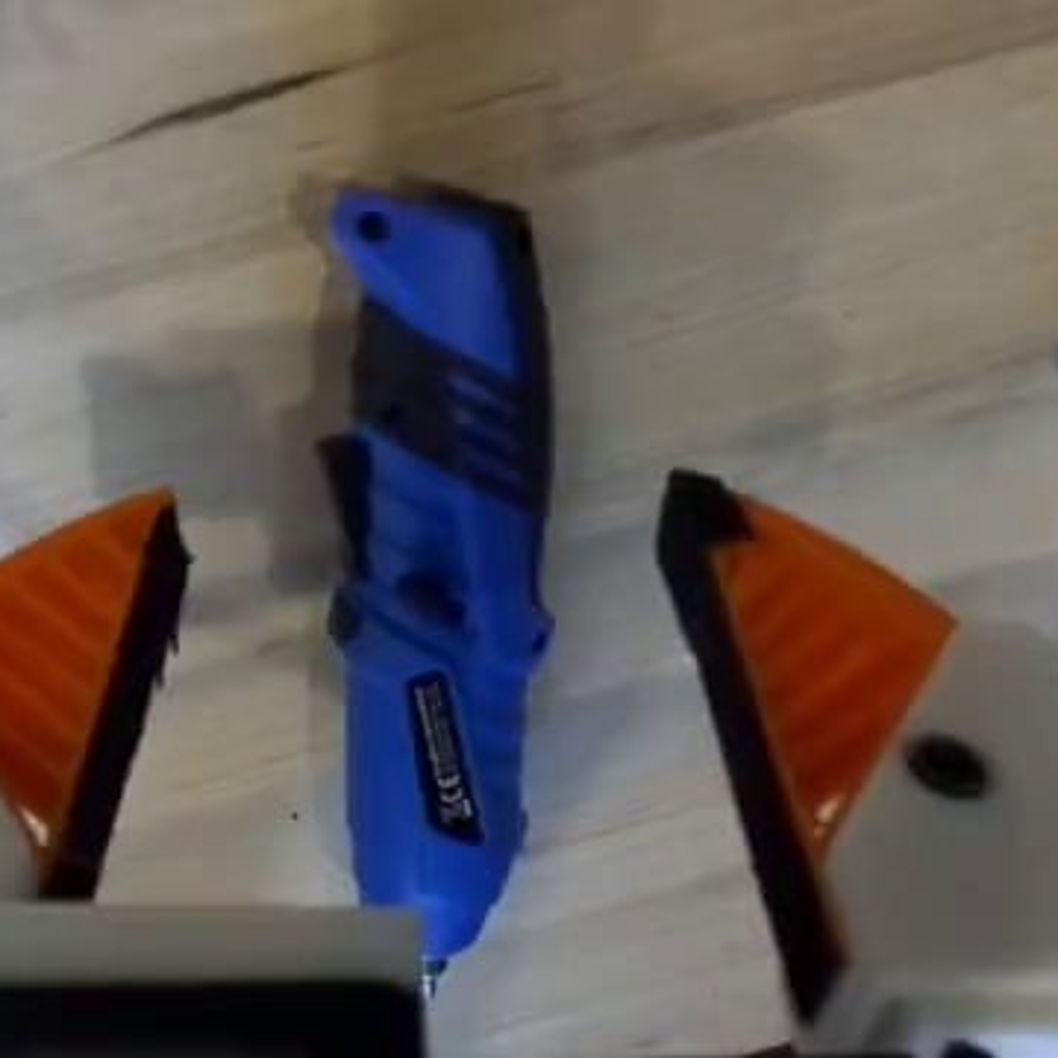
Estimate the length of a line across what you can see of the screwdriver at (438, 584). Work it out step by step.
True span ≈ 4.6 cm
Opposite edges: (342, 584), (539, 584)
Apparent span = 539 - 342 = 197 px
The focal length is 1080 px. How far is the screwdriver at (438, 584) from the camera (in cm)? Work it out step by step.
Depth = focal length × true span / apparent span = 1080 × 4.6 / 197 = 25.2 cm
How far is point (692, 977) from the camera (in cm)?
33.9
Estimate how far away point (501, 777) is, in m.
0.263
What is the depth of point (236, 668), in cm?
28.3
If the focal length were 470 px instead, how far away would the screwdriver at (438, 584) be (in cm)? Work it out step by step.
Depth = focal length × true span / apparent span = 470 × 4.6 / 197 = 11.0 cm
